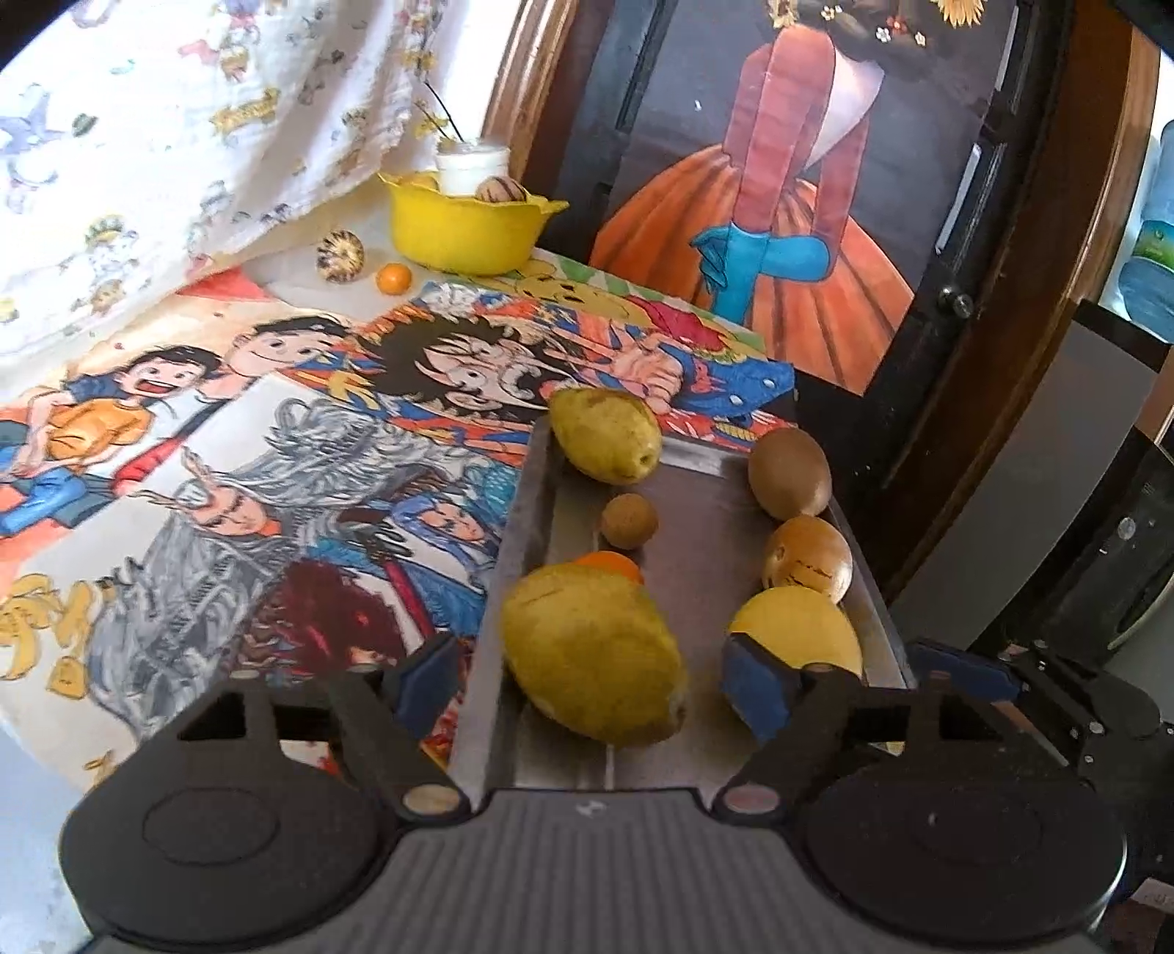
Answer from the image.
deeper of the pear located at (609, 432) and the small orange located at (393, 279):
the small orange
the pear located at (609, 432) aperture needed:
5.8 centimetres
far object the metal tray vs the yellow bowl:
the yellow bowl
